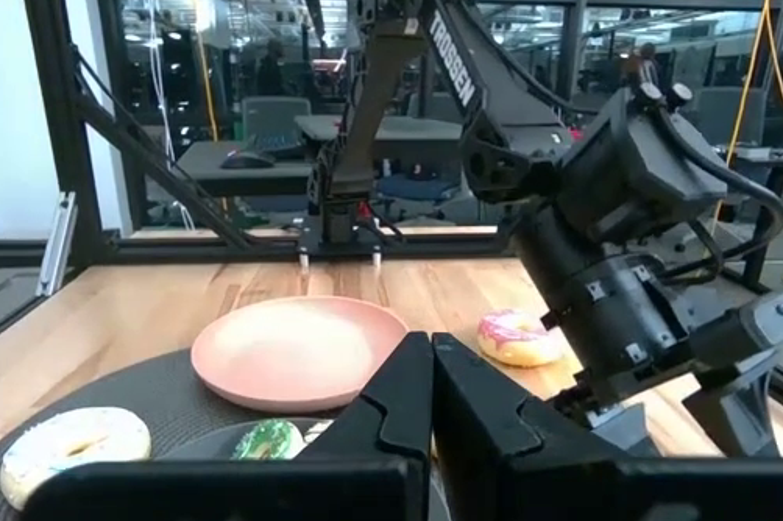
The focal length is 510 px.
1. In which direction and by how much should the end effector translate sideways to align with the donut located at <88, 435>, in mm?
Should be 207 mm to the left.
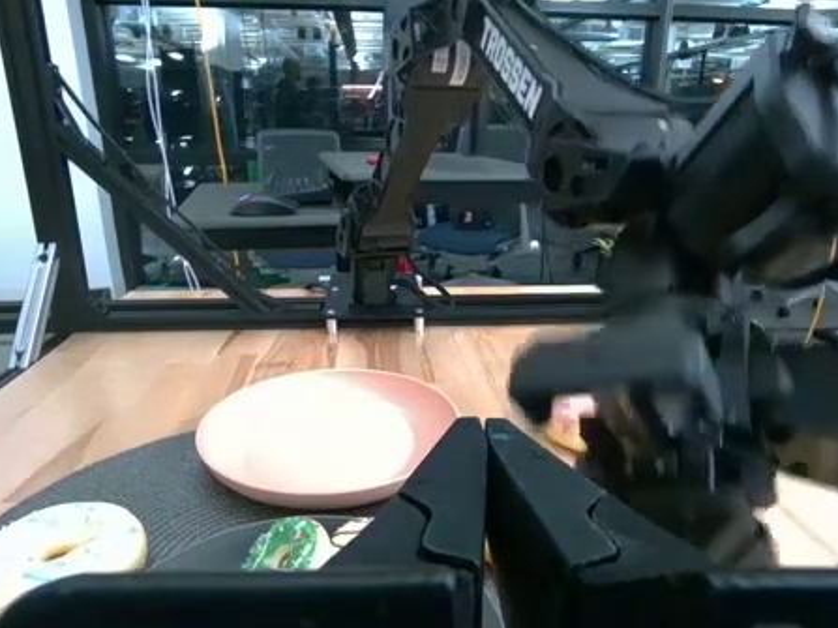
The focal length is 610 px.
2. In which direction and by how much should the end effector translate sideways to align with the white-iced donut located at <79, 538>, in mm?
Should be 201 mm to the left.
